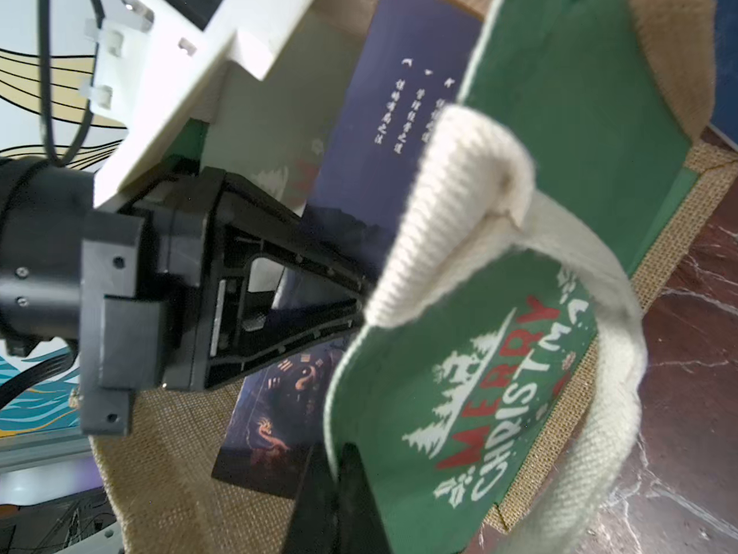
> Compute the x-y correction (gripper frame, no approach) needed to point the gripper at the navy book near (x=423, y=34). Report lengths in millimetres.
Right: 28 millimetres / up: 88 millimetres.
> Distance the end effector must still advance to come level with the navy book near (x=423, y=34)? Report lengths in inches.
2.9 inches.
